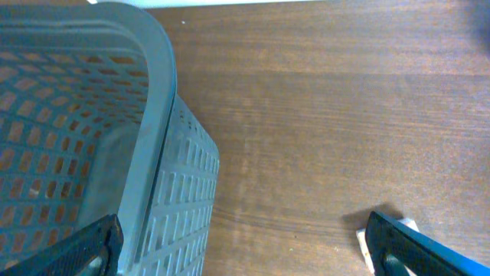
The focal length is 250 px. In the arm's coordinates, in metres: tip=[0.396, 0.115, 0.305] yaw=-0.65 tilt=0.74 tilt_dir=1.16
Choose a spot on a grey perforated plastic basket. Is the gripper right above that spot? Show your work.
Grey perforated plastic basket: pixel (109, 149)
Where the gripper would land: (287, 209)
Error right in the picture ≈ -0.315 m
Error up in the picture ≈ 0.099 m
Picture right, in the arm's axes = (cos(yaw), sin(yaw)) = (cos(-0.65), sin(-0.65)) = (0.796, -0.605)
Picture up, in the arm's axes = (-sin(yaw), cos(yaw)) = (0.605, 0.796)
Move = error right × picture right + error up × picture up = -0.315 × (0.796, -0.605) + 0.099 × (0.605, 0.796) = (-0.191, 0.269) m
New position = tip + move = (0.396, 0.115) + (-0.191, 0.269) = (0.205, 0.384) m
Length of the move = √((-0.191)² + 0.269²) = 0.330 m
Lined up (within 0.02 m)? 0.330 ≥ 0.02, so no
